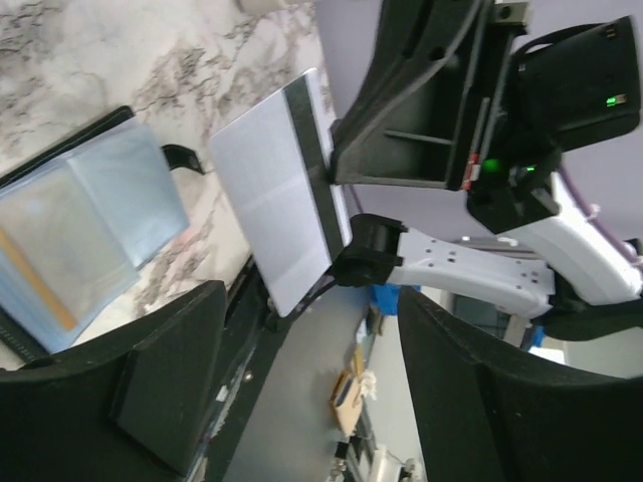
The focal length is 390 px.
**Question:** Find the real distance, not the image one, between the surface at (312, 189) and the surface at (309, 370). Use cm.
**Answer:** around 53.3 cm

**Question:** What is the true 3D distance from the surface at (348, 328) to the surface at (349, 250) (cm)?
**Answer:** around 38.4 cm

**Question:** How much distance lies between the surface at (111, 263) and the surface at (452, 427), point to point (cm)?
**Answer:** around 25.6 cm

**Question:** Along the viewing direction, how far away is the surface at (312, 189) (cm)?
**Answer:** around 15.6 cm

